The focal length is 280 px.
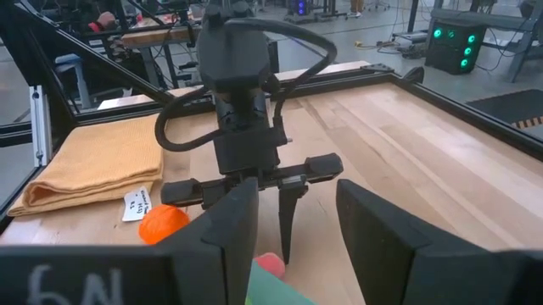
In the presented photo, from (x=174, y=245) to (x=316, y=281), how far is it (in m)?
0.238

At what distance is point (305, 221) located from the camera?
0.323 meters

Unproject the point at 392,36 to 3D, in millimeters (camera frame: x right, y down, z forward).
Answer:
(1829, -1716, 4084)

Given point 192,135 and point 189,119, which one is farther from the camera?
point 189,119

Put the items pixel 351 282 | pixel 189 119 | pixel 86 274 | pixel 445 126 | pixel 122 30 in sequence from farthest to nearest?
pixel 122 30
pixel 189 119
pixel 445 126
pixel 351 282
pixel 86 274

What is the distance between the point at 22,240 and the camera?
32.4cm

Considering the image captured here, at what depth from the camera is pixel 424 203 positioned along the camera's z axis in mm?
330

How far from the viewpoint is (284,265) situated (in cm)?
27.3

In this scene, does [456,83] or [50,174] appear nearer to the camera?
[50,174]

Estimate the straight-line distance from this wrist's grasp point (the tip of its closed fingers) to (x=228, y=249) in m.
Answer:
0.048

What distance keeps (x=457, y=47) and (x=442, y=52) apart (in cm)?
19.3

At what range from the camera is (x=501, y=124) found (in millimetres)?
434

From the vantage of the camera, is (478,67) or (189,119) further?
(478,67)

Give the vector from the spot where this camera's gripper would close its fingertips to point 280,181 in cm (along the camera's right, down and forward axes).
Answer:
(-0.1, 1.3, 16.6)

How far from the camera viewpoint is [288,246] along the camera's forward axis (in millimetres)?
274

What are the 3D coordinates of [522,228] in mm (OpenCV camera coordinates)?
(274, 85, 294)

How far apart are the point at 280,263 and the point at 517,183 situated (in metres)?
0.326

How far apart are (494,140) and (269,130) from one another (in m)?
0.400

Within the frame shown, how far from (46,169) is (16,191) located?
5.2 cm

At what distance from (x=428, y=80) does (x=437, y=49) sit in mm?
569

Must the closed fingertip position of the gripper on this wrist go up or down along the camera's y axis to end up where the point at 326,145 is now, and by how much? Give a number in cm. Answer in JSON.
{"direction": "up", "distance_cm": 2.6}

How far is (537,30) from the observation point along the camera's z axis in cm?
264.7

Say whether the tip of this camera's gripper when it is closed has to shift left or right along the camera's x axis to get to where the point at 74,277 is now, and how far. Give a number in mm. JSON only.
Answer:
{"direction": "left", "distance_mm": 35}

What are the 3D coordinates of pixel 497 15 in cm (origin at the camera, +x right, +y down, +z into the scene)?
(238.2, -141.1, 283.7)

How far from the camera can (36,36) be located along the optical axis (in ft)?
1.501

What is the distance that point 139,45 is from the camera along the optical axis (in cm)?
156.3

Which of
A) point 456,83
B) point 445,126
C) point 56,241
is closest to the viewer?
point 56,241
